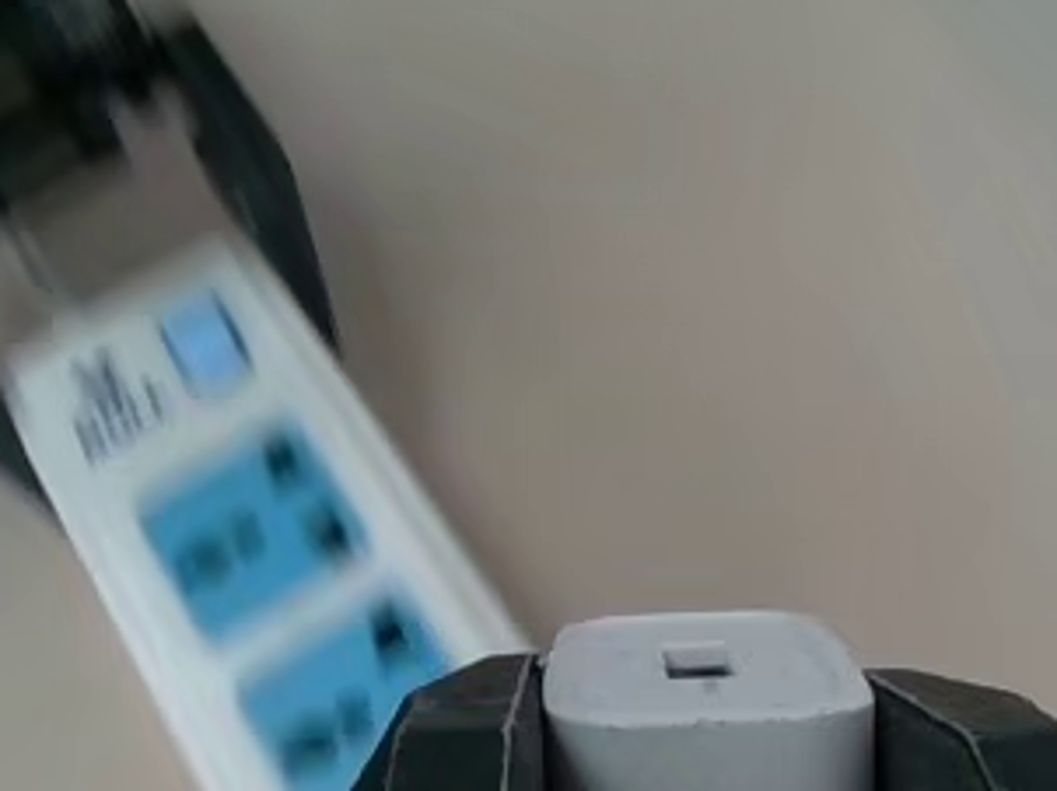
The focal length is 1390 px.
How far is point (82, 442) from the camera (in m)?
0.252
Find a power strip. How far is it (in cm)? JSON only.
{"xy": [281, 582], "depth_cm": 24.1}
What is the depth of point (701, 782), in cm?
8.8
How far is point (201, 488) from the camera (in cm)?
24.8
